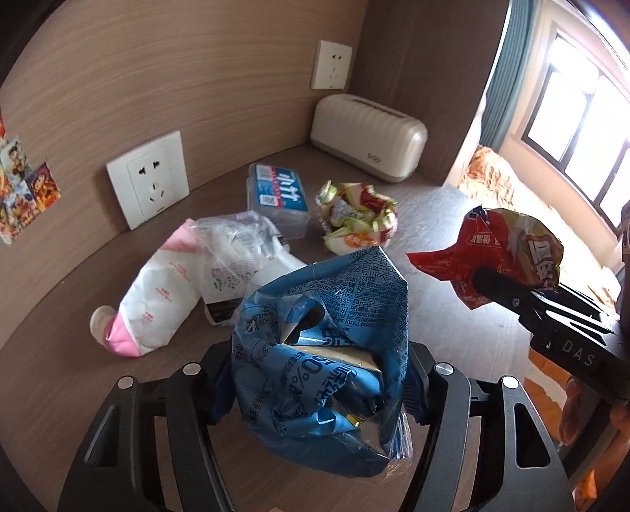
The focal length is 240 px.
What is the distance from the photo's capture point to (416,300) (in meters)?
0.210

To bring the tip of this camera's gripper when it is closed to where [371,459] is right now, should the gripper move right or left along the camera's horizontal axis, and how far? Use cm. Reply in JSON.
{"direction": "right", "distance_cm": 2.0}

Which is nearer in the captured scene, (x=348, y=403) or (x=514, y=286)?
(x=348, y=403)

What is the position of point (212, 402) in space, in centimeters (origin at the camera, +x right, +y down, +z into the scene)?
(-3.4, 4.5, 6.5)

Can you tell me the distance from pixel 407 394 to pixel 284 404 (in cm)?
4.4

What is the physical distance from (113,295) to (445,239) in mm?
372

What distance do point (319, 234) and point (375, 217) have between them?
2.73 inches

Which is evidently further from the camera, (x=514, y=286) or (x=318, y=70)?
(x=318, y=70)

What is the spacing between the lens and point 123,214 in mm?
195

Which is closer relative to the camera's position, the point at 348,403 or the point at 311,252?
the point at 348,403

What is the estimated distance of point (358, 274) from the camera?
8.5 cm

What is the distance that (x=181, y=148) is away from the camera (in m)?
0.209

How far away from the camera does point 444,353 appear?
17.8 cm

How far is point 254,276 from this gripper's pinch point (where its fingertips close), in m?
0.054

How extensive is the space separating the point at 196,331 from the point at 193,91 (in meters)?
0.231

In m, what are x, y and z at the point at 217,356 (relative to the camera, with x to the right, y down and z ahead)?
(-0.038, 0.036, 0.084)

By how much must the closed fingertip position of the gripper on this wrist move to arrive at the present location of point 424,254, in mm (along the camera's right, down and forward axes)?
(81, -42, 38)

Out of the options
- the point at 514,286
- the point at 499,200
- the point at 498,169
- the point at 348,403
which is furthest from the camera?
the point at 498,169

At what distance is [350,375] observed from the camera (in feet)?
0.231

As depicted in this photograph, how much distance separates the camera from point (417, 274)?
23.1cm

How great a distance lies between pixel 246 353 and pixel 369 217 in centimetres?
15.0

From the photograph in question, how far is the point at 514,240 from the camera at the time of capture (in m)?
0.117

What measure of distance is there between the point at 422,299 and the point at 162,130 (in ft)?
1.006

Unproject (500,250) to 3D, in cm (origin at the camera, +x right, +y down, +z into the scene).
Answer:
(11.9, -0.8, 12.3)

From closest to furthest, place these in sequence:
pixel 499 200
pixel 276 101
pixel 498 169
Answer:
pixel 276 101
pixel 499 200
pixel 498 169

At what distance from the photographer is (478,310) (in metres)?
0.213

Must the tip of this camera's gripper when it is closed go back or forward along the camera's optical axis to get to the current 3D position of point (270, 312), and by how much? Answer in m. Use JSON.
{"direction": "back", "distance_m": 0.043}
